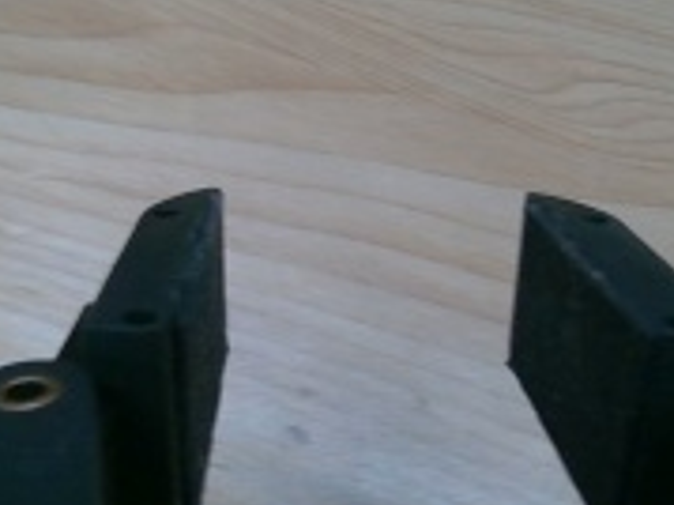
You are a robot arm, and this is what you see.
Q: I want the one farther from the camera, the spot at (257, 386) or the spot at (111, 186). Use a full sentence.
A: In this photo, of the spot at (257, 386) and the spot at (111, 186), the more distant one is the spot at (111, 186).
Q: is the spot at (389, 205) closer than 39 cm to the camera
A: yep
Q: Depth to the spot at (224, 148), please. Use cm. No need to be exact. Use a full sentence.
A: The image puts the spot at (224, 148) at a depth of 18 cm.
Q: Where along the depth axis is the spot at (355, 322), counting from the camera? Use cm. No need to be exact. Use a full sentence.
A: The estimated depth of the spot at (355, 322) from the camera is 15 cm.
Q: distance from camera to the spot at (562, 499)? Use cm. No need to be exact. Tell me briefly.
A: The spot at (562, 499) sits 14 cm from the camera.
